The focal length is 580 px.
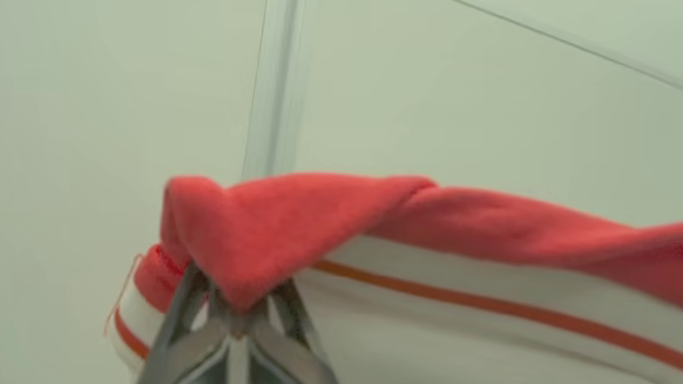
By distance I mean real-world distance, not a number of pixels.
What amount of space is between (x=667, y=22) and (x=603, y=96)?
0.730ft

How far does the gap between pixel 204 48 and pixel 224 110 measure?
75 mm

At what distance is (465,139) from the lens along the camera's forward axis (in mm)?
884

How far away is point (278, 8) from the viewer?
2.303 feet

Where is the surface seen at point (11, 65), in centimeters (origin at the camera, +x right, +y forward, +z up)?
(-33.7, 54.5, 13.4)

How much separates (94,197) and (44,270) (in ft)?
0.312

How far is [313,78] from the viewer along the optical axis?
0.756 metres

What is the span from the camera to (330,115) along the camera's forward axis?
2.515 ft

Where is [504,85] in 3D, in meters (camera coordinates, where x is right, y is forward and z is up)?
(0.236, 0.932, 0.158)

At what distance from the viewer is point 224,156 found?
0.673m

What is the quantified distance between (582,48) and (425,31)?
31.5 centimetres

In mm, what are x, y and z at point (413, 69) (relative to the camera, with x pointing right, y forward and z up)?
(96, 843, 168)

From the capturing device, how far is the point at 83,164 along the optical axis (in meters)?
0.584

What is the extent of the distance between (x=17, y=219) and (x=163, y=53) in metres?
0.247

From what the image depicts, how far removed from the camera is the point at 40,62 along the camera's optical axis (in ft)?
1.844

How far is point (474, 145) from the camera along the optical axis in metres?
0.893

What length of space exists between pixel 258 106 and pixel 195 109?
0.271 feet

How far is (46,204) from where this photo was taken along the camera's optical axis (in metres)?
0.559
